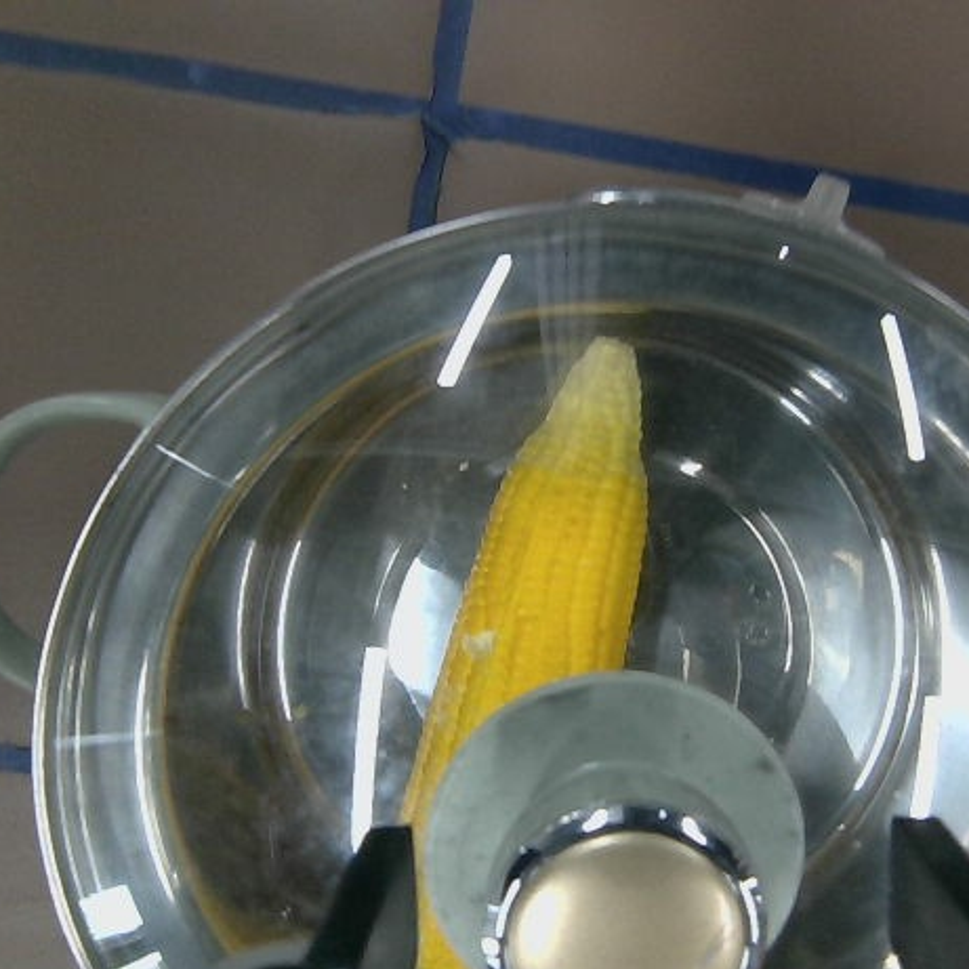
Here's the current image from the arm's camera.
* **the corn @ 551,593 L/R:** left
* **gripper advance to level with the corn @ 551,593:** 0.089 m
